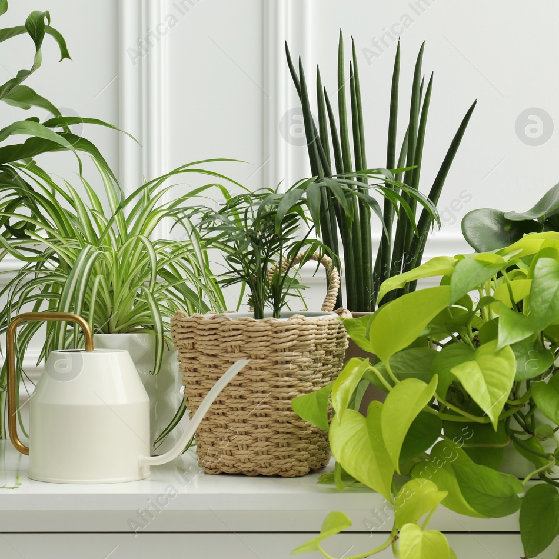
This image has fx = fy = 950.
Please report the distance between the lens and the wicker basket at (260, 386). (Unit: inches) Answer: In camera coordinates, the wicker basket at (260, 386) has a depth of 45.0in.
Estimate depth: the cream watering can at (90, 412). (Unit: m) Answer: The z-distance from the camera to the cream watering can at (90, 412) is 1.118m.
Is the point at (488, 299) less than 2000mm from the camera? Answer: yes
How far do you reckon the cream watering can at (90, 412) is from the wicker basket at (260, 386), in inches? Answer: Straight-line distance, the cream watering can at (90, 412) to the wicker basket at (260, 386): 8.1in.
